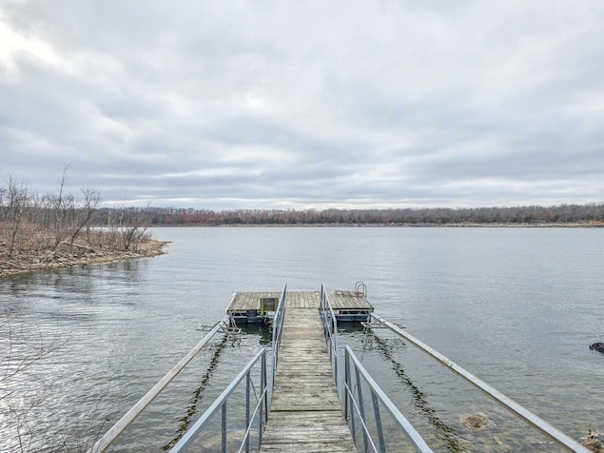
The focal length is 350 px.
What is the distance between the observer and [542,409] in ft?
30.9

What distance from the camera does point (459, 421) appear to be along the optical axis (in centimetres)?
892

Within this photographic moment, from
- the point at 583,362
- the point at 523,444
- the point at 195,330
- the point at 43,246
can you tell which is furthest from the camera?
the point at 43,246

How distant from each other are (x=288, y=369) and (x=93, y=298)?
18.0 m

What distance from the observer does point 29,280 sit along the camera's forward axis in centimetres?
2679

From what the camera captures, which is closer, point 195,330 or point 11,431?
point 11,431

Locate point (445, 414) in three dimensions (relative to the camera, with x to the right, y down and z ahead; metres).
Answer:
(3.76, 4.92, 9.26)

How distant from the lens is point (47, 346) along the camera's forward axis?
1316 centimetres

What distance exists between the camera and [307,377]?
852 cm

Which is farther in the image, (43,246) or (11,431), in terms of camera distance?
(43,246)

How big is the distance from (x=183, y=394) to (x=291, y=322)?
4.68m

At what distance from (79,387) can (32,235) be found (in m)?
37.0

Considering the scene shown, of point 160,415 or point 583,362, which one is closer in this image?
point 160,415

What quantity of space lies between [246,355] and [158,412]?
458cm

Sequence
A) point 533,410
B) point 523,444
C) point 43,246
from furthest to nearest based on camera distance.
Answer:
1. point 43,246
2. point 533,410
3. point 523,444

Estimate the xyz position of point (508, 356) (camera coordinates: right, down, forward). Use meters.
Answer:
(7.82, 4.93, 13.43)

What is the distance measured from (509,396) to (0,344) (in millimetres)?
17834

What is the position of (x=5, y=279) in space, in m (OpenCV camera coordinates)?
(-22.20, 3.97, 26.56)

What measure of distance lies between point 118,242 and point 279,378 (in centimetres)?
5011

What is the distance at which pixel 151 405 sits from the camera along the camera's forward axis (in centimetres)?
952

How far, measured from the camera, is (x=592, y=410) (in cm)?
941

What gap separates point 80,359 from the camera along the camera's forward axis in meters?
12.3

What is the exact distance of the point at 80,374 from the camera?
11153 mm
